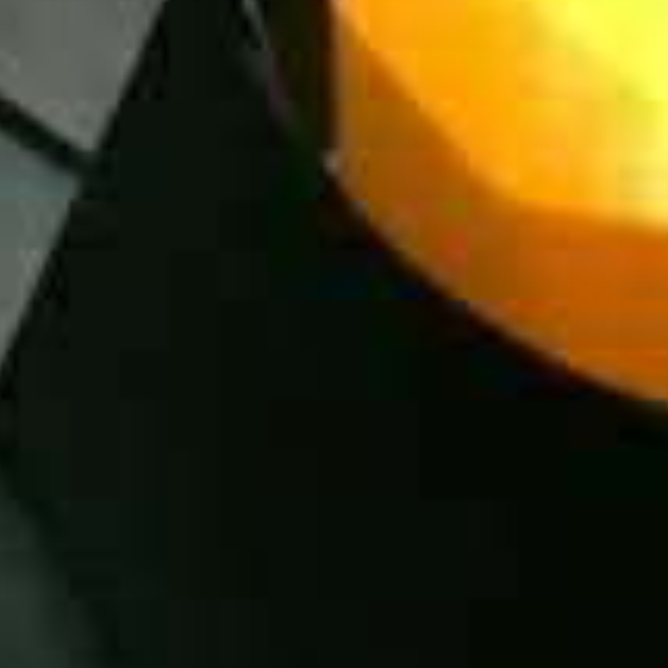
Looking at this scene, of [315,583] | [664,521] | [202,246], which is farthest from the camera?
[202,246]

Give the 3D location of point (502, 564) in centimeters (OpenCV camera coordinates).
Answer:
(1.8, 1.9, 10.5)

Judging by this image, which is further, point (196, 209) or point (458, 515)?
point (196, 209)

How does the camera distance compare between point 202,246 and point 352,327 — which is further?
point 202,246

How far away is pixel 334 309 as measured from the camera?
0.416 ft

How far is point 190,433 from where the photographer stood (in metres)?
0.138

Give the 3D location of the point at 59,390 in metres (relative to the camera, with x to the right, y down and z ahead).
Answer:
(-0.042, 0.007, 0.158)

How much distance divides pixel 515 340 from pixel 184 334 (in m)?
0.053

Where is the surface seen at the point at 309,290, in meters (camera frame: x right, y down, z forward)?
(-0.003, -0.004, 0.130)

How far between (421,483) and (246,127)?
0.051 m

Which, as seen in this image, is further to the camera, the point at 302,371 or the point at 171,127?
the point at 171,127

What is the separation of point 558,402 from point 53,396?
3.42 inches

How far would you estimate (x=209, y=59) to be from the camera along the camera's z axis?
152mm

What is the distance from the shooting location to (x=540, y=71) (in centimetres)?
12.1

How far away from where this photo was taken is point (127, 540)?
142 millimetres

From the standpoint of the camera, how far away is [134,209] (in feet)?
0.512

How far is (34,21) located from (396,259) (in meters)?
0.306

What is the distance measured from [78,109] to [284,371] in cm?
29.7

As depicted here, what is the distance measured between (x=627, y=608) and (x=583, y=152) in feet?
0.133

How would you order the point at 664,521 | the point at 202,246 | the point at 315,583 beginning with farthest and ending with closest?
the point at 202,246
the point at 315,583
the point at 664,521

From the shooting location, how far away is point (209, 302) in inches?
5.56

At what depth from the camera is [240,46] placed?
0.149 metres

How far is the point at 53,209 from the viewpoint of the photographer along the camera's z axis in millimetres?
337
